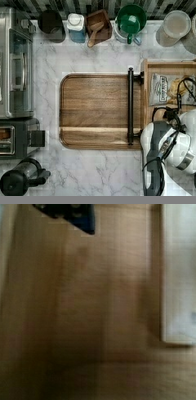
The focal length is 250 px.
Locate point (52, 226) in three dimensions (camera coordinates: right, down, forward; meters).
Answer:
(-0.033, -0.055, 0.185)

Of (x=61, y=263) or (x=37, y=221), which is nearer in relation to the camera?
(x=37, y=221)

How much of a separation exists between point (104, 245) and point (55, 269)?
0.047m

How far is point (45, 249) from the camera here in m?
0.178

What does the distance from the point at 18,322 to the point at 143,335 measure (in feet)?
0.318

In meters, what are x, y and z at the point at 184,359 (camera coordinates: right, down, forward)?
(0.066, 0.044, 0.192)

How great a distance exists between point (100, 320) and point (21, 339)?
0.228ft

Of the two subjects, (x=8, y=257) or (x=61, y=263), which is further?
(x=61, y=263)

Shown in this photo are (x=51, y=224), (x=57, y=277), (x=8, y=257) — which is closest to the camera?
(x=8, y=257)

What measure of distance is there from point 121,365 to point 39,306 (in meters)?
0.078

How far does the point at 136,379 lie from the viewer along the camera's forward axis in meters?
0.196

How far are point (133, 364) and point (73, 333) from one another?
54mm

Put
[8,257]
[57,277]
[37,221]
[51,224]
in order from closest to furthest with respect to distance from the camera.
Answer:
[8,257], [37,221], [51,224], [57,277]

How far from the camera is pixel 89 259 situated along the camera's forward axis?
0.699 feet

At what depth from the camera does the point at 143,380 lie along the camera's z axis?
195 millimetres

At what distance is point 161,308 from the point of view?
0.198 m

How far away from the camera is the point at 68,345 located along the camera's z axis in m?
0.208

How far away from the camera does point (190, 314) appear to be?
16.5 centimetres

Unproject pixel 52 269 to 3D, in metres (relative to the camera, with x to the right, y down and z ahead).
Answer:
(-0.035, -0.025, 0.195)

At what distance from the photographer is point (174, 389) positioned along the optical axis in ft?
0.624

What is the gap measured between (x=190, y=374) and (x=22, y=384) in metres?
0.121

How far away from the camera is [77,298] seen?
0.211m
